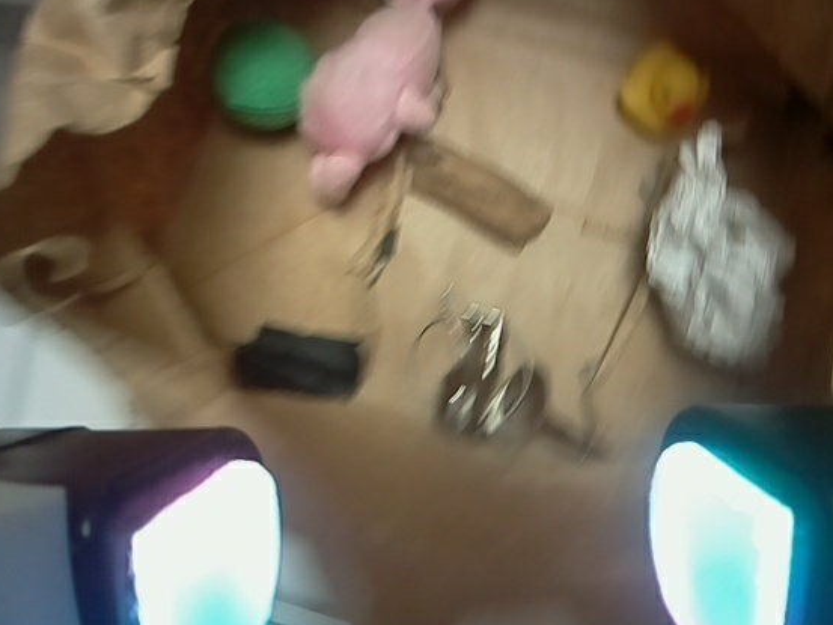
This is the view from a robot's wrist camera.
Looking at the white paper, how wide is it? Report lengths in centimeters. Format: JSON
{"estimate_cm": 4.8}

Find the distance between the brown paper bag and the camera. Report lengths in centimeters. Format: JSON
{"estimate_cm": 11.7}

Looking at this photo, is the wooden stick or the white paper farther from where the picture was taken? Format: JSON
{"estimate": "wooden stick"}

